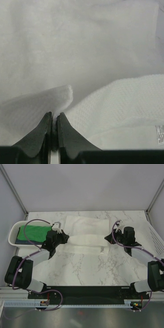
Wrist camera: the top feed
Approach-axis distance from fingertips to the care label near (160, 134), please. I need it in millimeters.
Roughly 76 millimeters.

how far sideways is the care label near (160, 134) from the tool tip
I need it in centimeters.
Maybe 20.7 centimeters to the right.

